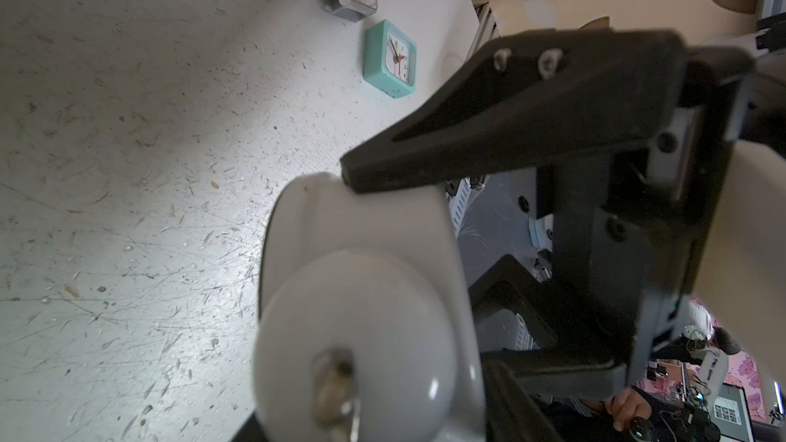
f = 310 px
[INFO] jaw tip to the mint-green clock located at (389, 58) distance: 31.7 centimetres
